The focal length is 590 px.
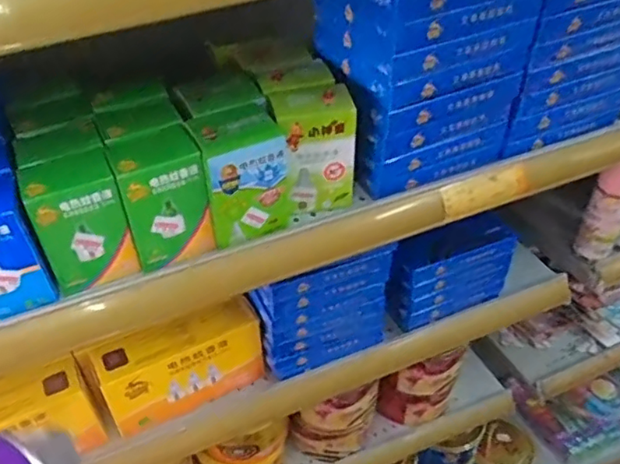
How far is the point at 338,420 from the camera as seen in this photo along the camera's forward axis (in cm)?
85.0

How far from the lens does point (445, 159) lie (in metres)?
0.56

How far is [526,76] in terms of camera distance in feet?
1.78

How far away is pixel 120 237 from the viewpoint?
1.516 feet

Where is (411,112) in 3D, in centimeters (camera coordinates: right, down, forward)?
(8.3, -9.9, 50.6)

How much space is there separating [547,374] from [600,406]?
0.40 metres

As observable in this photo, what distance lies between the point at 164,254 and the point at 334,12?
249 mm

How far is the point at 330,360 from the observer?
71.2 centimetres

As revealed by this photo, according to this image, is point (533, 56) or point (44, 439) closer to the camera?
point (44, 439)

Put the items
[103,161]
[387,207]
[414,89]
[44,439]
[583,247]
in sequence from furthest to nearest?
[583,247], [387,207], [414,89], [103,161], [44,439]

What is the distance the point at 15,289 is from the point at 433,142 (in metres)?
0.37

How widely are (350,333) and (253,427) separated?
18.3cm

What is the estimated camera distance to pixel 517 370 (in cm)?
109.9

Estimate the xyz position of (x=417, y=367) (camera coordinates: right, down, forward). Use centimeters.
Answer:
(15.5, 19.7, 86.7)

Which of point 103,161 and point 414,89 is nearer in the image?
point 103,161

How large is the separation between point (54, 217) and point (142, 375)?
0.800 feet

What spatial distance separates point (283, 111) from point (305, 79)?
5.4 cm

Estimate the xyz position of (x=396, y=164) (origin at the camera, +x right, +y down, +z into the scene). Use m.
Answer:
(0.077, -0.060, 0.543)

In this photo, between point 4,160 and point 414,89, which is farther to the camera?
point 414,89

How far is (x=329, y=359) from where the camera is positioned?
70.4cm

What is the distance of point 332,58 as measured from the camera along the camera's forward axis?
0.54m

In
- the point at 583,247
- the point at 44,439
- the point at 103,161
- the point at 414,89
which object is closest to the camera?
the point at 44,439

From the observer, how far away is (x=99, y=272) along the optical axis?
0.47 metres
